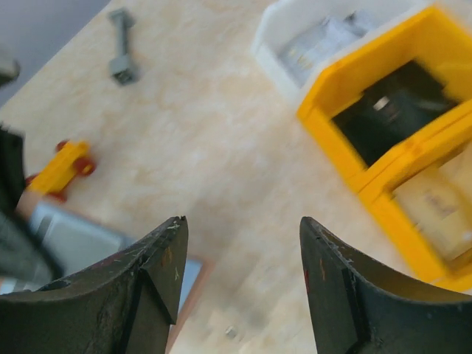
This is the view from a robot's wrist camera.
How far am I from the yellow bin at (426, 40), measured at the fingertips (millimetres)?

340

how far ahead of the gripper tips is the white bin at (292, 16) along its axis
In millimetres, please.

340

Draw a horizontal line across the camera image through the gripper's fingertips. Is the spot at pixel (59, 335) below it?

yes

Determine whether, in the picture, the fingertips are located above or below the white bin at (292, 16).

below

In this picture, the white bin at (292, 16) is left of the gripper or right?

right

